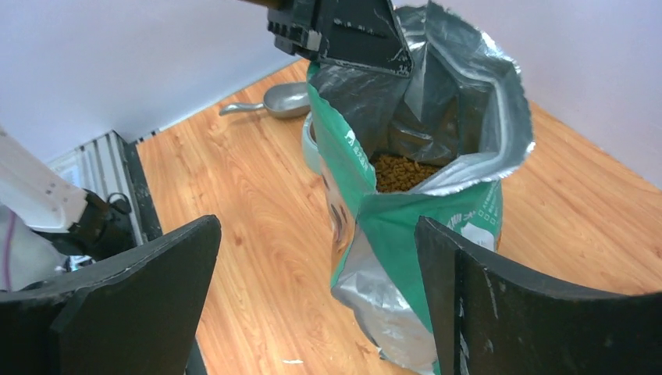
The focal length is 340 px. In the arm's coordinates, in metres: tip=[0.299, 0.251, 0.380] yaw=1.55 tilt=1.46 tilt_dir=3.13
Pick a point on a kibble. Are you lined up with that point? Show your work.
Kibble: pixel (400, 172)
Going straight down, the gripper lands at: (341, 299)
Offset right in the image ~ 0.058 m
Offset up in the image ~ 0.117 m
Image right, in the arm's axes = (cos(yaw), sin(yaw)) = (cos(1.55), sin(1.55)) = (0.021, 1.000)
Image up, in the arm's axes = (-sin(yaw), cos(yaw)) = (-1.000, 0.021)
Move = offset right * image right + offset up * image up = 0.058 * (0.021, 1.000) + 0.117 * (-1.000, 0.021) = (-0.116, 0.060) m
Target = tip + move = (0.299, 0.251) + (-0.116, 0.060) = (0.183, 0.311) m
Distance to move = sqrt((-0.116)**2 + 0.060**2) = 0.131 m
Lined up (within 0.02 m)? 0.131 >= 0.02, so no
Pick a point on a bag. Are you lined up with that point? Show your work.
Bag: pixel (444, 119)
Going straight down, the gripper lands at: (341, 299)
Offset right in the image ~ 0.089 m
Offset up in the image ~ 0.121 m
Image right, in the arm's axes = (cos(yaw), sin(yaw)) = (cos(1.55), sin(1.55)) = (0.021, 1.000)
Image up, in the arm's axes = (-sin(yaw), cos(yaw)) = (-1.000, 0.021)
Move = offset right * image right + offset up * image up = 0.089 * (0.021, 1.000) + 0.121 * (-1.000, 0.021) = (-0.119, 0.092) m
Target = tip + move = (0.299, 0.251) + (-0.119, 0.092) = (0.180, 0.343) m
Distance to move = sqrt((-0.119)**2 + 0.092**2) = 0.150 m
Lined up (within 0.02 m)? 0.150 >= 0.02, so no
